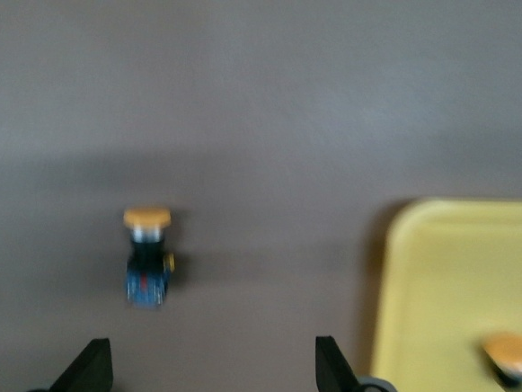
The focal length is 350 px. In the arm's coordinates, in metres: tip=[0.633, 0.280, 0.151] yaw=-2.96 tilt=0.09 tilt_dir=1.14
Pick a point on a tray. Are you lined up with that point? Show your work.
Tray: at (450, 306)
Going straight down, the gripper lands at: (231, 252)
Offset right in the picture ≈ 0.200 m
Offset up in the picture ≈ -0.052 m
Picture right, in the arm's axes = (cos(yaw), sin(yaw)) = (cos(-2.96), sin(-2.96)) = (-0.984, -0.181)
Picture up, in the arm's axes = (-sin(yaw), cos(yaw)) = (0.181, -0.984)
Move = offset right * picture right + offset up * picture up = 0.200 * (-0.984, -0.181) + (-0.052) * (0.181, -0.984) = (-0.206, 0.015) m
New position = tip + move = (0.633, 0.280) + (-0.206, 0.015) = (0.427, 0.295) m
Length of the move = sqrt((-0.206)^2 + 0.015^2) = 0.207 m
Lined up (within 0.02 m)? 0.207 >= 0.02, so no
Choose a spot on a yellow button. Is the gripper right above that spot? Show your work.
Yellow button: at (504, 352)
Going straight down, the gripper lands at: (231, 252)
Offset right in the picture ≈ 0.242 m
Offset up in the picture ≈ -0.088 m
Picture right, in the arm's axes = (cos(yaw), sin(yaw)) = (cos(-2.96), sin(-2.96)) = (-0.984, -0.181)
Picture up, in the arm's axes = (-sin(yaw), cos(yaw)) = (0.181, -0.984)
Move = offset right * picture right + offset up * picture up = 0.242 * (-0.984, -0.181) + (-0.088) * (0.181, -0.984) = (-0.254, 0.043) m
New position = tip + move = (0.633, 0.280) + (-0.254, 0.043) = (0.379, 0.323) m
Length of the move = sqrt((-0.254)^2 + 0.043^2) = 0.258 m
Lined up (within 0.02 m)? 0.258 >= 0.02, so no
